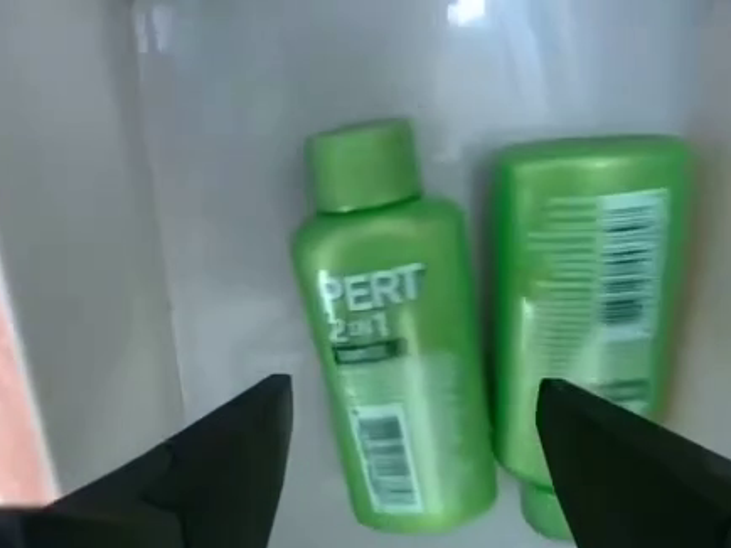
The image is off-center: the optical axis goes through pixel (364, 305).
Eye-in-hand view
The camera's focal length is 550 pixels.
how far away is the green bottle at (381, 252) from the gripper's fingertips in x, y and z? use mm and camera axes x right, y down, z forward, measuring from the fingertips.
[-8, -30, 1]
